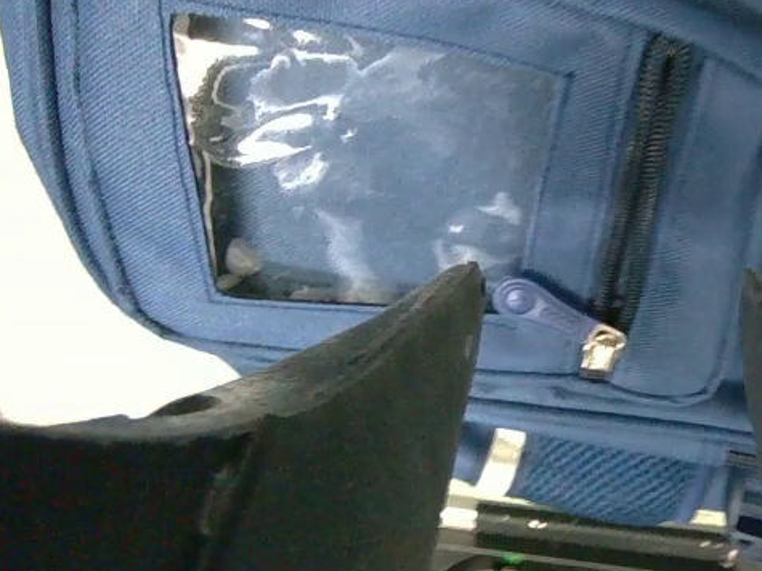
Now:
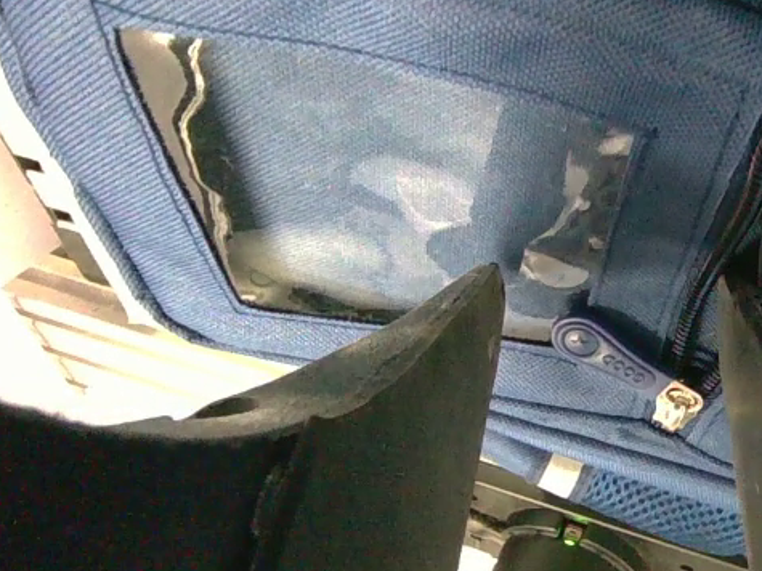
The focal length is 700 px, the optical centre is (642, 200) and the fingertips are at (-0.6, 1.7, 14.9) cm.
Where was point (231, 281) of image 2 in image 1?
[213, 266]
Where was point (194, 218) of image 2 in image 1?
[196, 198]
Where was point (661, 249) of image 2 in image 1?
[582, 191]
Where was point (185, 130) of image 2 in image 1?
[205, 107]
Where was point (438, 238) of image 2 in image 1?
[398, 207]
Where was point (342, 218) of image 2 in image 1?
[320, 199]
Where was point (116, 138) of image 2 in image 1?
[144, 116]
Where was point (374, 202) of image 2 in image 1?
[351, 178]
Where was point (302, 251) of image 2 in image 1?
[278, 239]
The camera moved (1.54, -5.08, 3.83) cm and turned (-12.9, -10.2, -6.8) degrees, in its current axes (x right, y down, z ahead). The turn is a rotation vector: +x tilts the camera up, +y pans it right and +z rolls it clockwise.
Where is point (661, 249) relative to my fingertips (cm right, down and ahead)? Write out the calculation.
Same point in image 1: (582, 191)
Lens distortion: small
Corrected for the turn = (582, 191) rotated by (12.9, 10.2, 6.8) degrees = (718, 30)
Disparity in y = 30 − 249 = -219 px
Pixels from centre = 30 − 200 = -170 px
Depth = (focal length × move down − pixels from centre × move ahead) ÷ disparity = (700 × (-5.08) − (-170) × 3.83) ÷ (-219) = (-3556 − (-651.1)) ÷ (-219) = -2904.9 ÷ (-219) = 13.3 cm
Right of the camera = (x − centre x) × depth ÷ focal length = (661 − 642) × 13.3 ÷ 700 = 0.4 cm
Down from the camera = (y − centre y) × depth ÷ focal length = (249 − 200) × 13.3 ÷ 700 = 0.9 cm
Offset = (right, down, depth) − fingertips = (0.4, 0.9, 13.3) − (-0.6, 1.7, 14.9) = (1.0, -0.8, -1.6) cm
Would the fingertips close on that exact spot? maybe
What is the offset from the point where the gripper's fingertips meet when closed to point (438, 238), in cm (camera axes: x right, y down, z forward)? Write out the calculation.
Same point in image 1: (398, 207)
Lens distortion: small
Corrected for the turn = (398, 207) rotated by (12.9, 10.2, 6.8) degrees = (537, 29)
Disparity in y = 29 − 238 = -209 px
Pixels from centre = 29 − 200 = -171 px
Depth = (focal length × move down − pixels from centre × move ahead) ÷ disparity = (700 × (-5.08) − (-171) × 3.83) ÷ (-209) = (-3556 − (-654.93)) ÷ (-209) = -2901.07 ÷ (-209) = 13.9 cm
Right of the camera = (x − centre x) × depth ÷ focal length = (438 − 642) × 13.9 ÷ 700 = -4.1 cm
Down from the camera = (y − centre y) × depth ÷ focal length = (238 − 200) × 13.9 ÷ 700 = 0.8 cm
Offset = (right, down, depth) − fingertips = (-4.1, 0.8, 13.9) − (-0.6, 1.7, 14.9) = (-3.5, -0.9, -1.0) cm
Would the fingertips close on that exact spot? maybe
